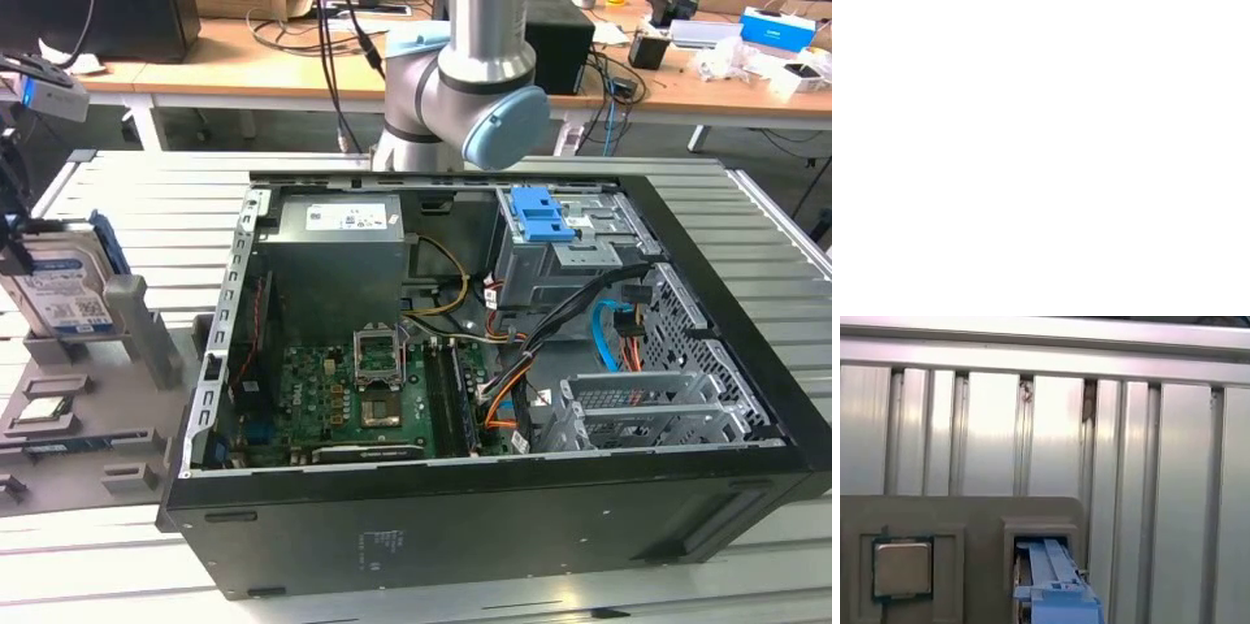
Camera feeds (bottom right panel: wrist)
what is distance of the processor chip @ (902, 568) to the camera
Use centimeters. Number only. 27.4
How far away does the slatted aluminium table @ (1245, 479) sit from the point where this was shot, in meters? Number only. 0.309
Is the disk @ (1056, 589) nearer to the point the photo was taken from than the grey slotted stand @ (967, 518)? Yes
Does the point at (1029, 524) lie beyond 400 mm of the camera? No
